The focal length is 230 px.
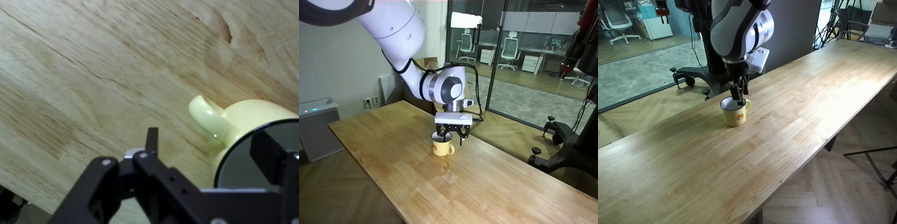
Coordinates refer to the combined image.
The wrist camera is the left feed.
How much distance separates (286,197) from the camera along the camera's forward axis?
0.08 metres

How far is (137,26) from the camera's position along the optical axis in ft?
0.69

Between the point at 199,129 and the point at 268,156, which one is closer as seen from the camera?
the point at 268,156

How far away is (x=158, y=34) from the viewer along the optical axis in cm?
21.1

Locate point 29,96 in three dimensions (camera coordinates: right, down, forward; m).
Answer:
(-0.122, -0.016, 0.243)

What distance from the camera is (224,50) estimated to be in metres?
0.21

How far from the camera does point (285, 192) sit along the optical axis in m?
0.08

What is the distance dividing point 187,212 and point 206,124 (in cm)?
9.2

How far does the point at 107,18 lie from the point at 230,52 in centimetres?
11.7

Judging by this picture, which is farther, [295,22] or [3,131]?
[3,131]

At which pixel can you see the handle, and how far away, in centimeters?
(209, 119), 15.6 centimeters

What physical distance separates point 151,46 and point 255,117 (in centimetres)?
11.4

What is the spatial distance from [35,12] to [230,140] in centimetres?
20.6

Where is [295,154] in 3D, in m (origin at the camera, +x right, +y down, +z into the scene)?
(0.078, 0.023, 0.117)

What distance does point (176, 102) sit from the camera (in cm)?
22.6

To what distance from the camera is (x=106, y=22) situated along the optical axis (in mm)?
214

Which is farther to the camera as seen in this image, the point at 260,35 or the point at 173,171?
the point at 260,35

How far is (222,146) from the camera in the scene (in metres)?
0.16
